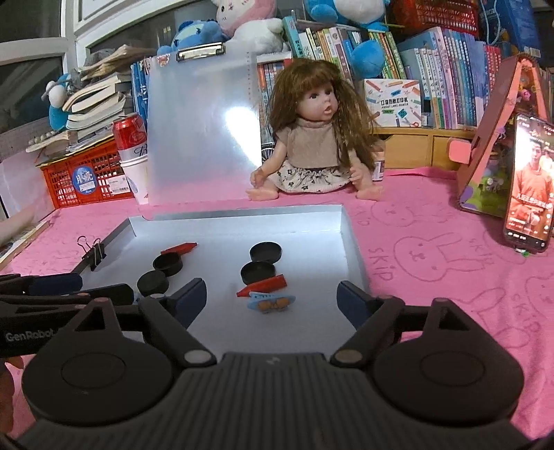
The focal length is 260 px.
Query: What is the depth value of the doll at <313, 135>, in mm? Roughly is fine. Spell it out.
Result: three hundred ninety-five millimetres
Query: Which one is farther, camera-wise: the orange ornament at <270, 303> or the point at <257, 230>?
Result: the point at <257, 230>
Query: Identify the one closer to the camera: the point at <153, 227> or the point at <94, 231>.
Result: the point at <153, 227>
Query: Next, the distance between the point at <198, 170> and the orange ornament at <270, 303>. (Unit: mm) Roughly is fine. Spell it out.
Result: three hundred twenty-five millimetres
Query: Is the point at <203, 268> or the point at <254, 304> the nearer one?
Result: the point at <254, 304>
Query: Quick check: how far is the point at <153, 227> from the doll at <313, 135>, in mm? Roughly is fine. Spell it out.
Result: two hundred eighty-two millimetres
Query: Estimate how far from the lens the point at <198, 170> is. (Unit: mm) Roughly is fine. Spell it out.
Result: four hundred fifty-one millimetres
